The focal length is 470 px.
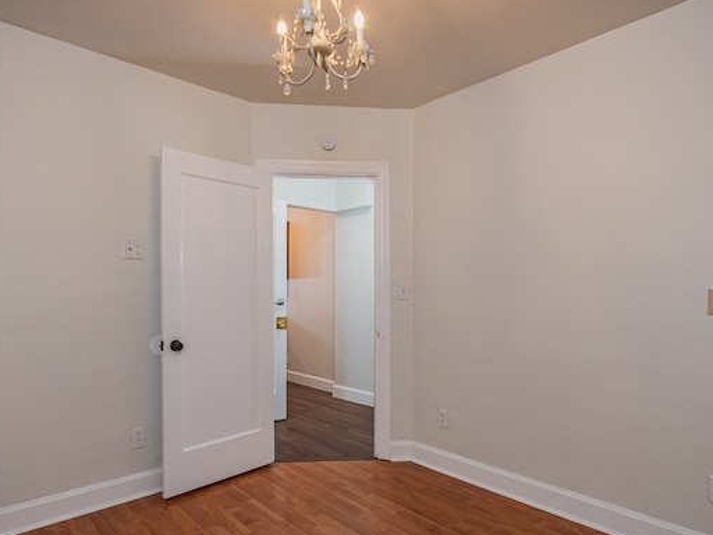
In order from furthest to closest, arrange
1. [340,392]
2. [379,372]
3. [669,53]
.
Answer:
[340,392], [379,372], [669,53]

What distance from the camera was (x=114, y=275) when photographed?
2.73 metres

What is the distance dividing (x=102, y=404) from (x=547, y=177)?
9.38 ft

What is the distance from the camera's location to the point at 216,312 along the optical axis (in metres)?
2.99

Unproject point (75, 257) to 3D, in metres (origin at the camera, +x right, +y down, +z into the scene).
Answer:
(-1.54, -0.05, 2.58)

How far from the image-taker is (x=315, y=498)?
272 centimetres

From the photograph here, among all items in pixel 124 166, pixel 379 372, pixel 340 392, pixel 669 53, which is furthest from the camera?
pixel 340 392

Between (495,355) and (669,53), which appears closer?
(669,53)

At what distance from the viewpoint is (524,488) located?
8.83 ft

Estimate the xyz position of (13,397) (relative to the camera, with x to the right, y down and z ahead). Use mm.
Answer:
(-1748, 665, 2365)

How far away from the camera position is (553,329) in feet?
8.65

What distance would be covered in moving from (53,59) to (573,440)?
347 cm

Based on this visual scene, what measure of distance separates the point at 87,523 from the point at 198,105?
2554mm

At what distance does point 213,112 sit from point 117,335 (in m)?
1.58

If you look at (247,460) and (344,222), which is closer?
(247,460)

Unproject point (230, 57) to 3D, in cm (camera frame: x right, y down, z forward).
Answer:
(-72, -119, 272)

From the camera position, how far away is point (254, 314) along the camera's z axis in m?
3.20

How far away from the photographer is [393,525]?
7.85 feet

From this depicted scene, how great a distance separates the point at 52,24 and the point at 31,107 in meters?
0.43

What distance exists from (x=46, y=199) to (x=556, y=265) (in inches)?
110

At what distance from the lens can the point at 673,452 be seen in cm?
216

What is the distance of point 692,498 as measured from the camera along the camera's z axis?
210cm
